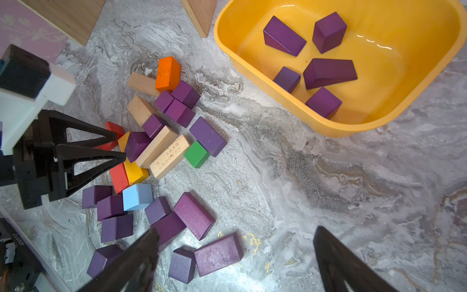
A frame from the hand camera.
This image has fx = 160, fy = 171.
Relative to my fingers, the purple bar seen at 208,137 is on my left.
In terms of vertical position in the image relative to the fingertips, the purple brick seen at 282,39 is further up.
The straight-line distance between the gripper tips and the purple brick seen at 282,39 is 26 centimetres.
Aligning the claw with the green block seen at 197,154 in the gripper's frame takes 6 centimetres left and 4 centimetres down.
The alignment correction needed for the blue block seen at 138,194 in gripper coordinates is 14 centimetres left and 9 centimetres down.
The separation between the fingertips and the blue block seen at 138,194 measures 21 centimetres.
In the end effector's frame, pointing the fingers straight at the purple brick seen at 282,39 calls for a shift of 7 centimetres right and 11 centimetres up.
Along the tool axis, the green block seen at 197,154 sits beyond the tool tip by 15 centimetres.
